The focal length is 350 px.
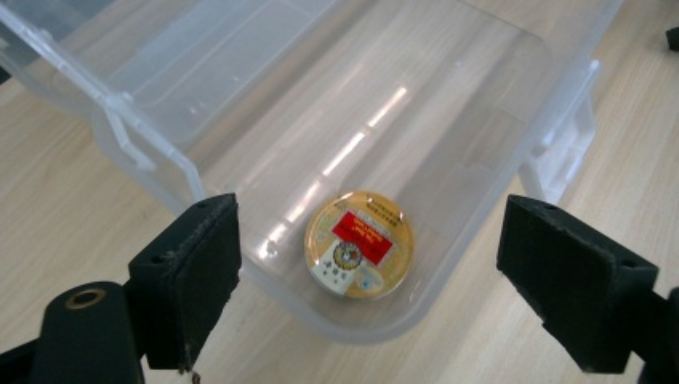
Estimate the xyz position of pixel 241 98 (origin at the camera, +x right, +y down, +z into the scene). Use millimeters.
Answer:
(-83, -79, 295)

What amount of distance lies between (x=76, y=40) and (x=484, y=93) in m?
0.378

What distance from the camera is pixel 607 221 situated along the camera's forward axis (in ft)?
0.810

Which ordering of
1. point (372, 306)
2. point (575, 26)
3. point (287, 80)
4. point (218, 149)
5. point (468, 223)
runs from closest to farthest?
point (372, 306)
point (468, 223)
point (218, 149)
point (287, 80)
point (575, 26)

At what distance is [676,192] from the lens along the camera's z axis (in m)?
0.254

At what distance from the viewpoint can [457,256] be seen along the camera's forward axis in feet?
0.787

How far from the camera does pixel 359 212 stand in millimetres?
224

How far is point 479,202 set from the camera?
0.834 ft

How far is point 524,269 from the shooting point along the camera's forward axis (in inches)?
3.40

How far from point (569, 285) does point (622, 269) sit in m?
0.012

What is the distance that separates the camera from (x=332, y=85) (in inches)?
11.74

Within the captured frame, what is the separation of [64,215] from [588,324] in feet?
1.049

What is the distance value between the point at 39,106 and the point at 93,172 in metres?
0.092

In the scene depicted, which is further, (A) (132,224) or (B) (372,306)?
(A) (132,224)

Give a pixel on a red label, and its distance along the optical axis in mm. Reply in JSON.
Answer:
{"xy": [359, 244], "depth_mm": 217}

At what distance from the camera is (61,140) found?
0.285 metres

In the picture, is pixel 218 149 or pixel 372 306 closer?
pixel 372 306

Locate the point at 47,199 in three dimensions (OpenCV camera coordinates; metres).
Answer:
(-0.224, 0.006, 0.265)
